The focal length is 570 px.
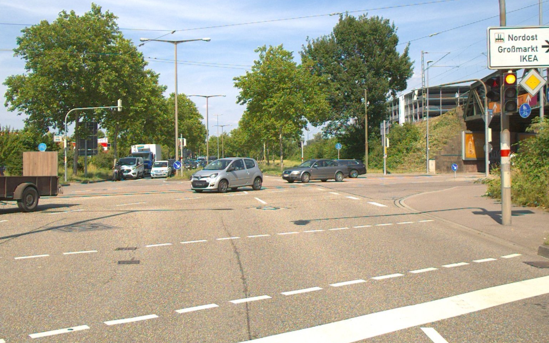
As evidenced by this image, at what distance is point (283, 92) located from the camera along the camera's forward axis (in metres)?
55.5

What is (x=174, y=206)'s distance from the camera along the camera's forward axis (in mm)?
17472

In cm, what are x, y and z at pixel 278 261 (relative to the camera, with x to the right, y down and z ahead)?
(6, 125, 845)

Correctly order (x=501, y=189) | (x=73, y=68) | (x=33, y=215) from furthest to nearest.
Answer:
(x=73, y=68) → (x=501, y=189) → (x=33, y=215)

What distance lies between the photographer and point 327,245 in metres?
9.80

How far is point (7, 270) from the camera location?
7538 millimetres

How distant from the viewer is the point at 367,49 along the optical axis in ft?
209

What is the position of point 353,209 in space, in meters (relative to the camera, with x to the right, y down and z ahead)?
(2.22, 1.03, 16.28)

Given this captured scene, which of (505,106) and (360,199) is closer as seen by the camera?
(360,199)

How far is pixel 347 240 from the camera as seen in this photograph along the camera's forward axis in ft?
34.5

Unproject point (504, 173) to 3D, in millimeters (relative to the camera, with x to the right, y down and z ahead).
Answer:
(7518, 57, 19052)

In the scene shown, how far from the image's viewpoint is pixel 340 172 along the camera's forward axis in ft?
122

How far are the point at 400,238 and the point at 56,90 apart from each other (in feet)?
130

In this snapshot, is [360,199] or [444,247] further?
[360,199]

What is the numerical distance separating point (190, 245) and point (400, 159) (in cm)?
5096

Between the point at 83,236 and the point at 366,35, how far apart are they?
56.9 m

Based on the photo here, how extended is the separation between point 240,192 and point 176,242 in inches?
599

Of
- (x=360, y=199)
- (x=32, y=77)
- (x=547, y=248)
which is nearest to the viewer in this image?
(x=547, y=248)

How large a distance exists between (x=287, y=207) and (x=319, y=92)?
1658 inches

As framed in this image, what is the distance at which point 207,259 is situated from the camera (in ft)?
27.6

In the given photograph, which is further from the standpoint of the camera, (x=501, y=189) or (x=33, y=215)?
(x=501, y=189)

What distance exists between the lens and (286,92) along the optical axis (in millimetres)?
55361

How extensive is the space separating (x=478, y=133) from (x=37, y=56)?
4334cm
